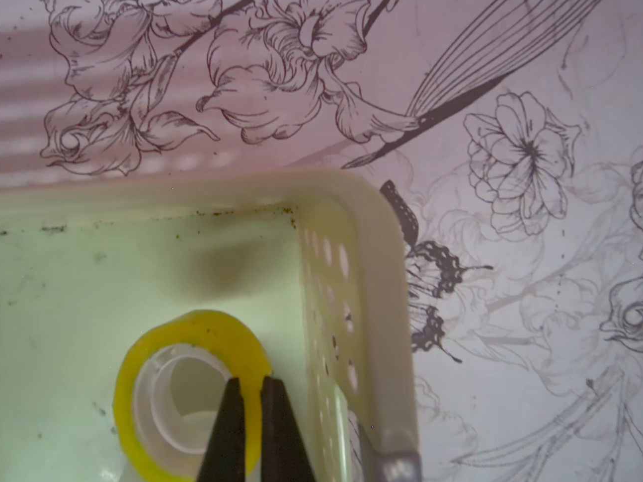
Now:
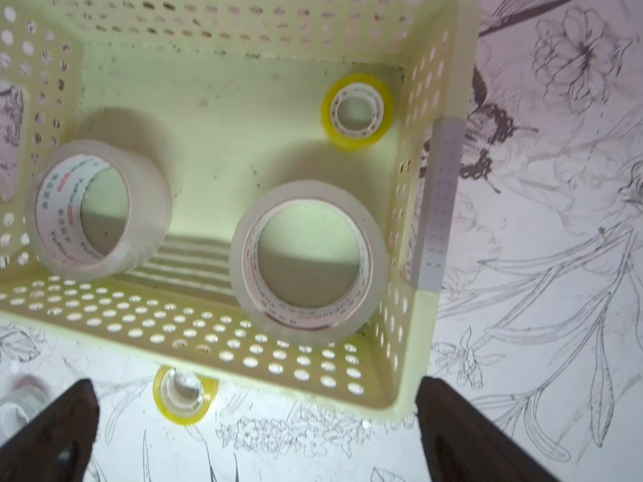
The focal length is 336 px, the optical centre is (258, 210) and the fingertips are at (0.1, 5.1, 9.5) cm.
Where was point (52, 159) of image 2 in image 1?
out of view
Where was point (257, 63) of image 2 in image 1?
[64, 240]
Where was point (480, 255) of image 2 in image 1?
[453, 452]
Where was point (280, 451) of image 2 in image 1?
out of view
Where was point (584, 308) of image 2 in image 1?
out of view
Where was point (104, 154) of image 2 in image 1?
out of view
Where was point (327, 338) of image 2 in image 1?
out of view
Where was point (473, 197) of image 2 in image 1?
[428, 375]
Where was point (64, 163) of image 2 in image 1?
out of view
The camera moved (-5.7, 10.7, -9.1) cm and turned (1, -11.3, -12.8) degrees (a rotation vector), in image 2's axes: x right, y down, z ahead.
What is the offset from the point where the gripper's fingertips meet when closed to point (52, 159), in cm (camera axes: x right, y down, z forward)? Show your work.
Match in image 1: out of view, so can't triangulate
Estimated depth ≈ 24.7 cm
Right of the camera ≈ -15.1 cm
Down from the camera ≈ -3.5 cm
Offset = (right, down, depth) − fingertips = (-15.1, -3.5, 24.7) − (0.1, 5.1, 9.5) = (-15.2, -8.6, 15.2) cm
Would the fingertips close on that exact spot? no
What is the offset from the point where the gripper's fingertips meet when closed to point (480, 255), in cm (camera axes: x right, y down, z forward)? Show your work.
Match in image 1: (453, 452)
Lens distortion: small
With the camera's turn undone = (453, 452) rotated by (-1, 11.3, 12.8) degrees = (485, 545)
Shift in y = 545 − 255 = 290 px
Pixels from centre = 545 − 210 = 335 px
Depth = (focal length × move down − pixels from centre × move ahead) / shift = (336 × 10.7 − 335 × (-9.1)) / 290 = (3595.2 − (-3048.5)) / 290 = 6643.7 / 290 = 22.9 cm
Right of the camera ≈ 15.2 cm
Down from the camera ≈ 2.9 cm
Offset = (right, down, depth) − fingertips = (15.2, 2.9, 22.9) − (0.1, 5.1, 9.5) = (15.1, -2.2, 13.4) cm
Would the fingertips close on that exact spot? no
